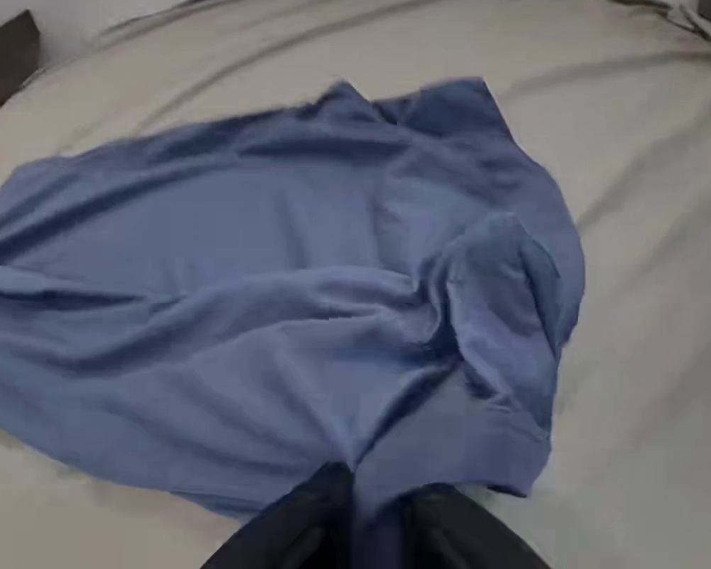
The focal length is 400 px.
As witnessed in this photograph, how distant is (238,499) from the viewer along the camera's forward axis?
167 mm

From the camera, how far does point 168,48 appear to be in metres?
0.659

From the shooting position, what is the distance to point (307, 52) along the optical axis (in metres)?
0.496

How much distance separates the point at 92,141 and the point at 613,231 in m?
0.574

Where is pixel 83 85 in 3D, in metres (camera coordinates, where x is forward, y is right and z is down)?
(0.639, -0.556, -0.411)

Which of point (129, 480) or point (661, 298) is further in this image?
point (661, 298)

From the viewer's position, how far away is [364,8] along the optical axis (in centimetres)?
63.9

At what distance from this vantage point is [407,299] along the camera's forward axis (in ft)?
0.676

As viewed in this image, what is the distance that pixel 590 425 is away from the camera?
0.173 metres

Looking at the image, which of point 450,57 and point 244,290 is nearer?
point 244,290

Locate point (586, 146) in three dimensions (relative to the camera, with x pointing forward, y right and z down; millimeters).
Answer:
(306, 204, -126)

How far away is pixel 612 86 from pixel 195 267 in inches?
19.18

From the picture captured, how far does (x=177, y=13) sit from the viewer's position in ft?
3.034

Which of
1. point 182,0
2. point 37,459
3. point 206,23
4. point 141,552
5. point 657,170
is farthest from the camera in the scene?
point 182,0

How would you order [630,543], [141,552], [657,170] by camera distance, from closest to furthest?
[630,543], [141,552], [657,170]

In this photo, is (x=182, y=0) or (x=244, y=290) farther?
(x=182, y=0)

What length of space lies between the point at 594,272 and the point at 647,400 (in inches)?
3.51

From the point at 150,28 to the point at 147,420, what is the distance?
1118 mm

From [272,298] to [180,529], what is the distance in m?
0.133

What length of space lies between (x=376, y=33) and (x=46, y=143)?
0.526m

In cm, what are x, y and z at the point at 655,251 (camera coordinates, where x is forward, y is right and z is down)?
(23.1, 21.0, -2.6)

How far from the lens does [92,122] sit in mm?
478

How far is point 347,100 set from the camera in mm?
334
